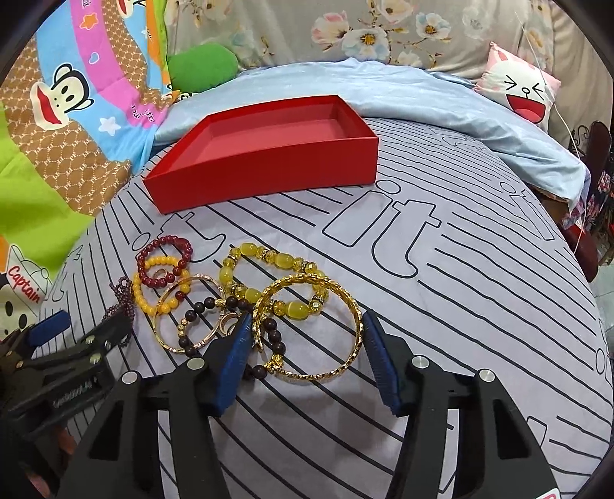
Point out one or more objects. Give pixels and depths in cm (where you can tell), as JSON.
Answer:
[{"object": "pink cartoon pillow", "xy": [517, 91]}, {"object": "dark bead bracelet", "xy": [200, 307]}, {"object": "yellow-green bead bracelet", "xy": [268, 261]}, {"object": "thin gold hoop", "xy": [172, 295]}, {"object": "empty red box", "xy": [268, 161], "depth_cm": 19.6}, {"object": "light blue blanket", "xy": [422, 96], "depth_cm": 41.8}]

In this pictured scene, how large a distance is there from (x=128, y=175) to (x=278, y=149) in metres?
0.379

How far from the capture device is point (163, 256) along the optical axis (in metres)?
0.185

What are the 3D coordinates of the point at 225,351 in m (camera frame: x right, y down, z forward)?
(-0.032, 0.035, 0.082)

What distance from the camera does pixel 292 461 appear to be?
0.289ft

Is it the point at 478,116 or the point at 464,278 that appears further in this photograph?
the point at 478,116

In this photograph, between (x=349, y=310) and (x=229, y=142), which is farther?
(x=229, y=142)

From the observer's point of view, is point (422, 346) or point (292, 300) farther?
point (292, 300)

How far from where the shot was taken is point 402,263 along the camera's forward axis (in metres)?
0.161

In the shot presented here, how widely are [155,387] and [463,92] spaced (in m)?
1.040

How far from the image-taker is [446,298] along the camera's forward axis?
0.138 meters

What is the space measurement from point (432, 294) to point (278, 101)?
14.95 inches

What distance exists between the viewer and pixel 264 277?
16.5cm

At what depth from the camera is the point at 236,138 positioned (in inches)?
13.85

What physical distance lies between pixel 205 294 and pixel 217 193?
0.367 ft

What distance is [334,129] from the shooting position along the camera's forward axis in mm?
333

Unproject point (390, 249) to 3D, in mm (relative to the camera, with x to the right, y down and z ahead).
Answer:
(61, -7, 170)

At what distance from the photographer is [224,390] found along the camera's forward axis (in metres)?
0.067
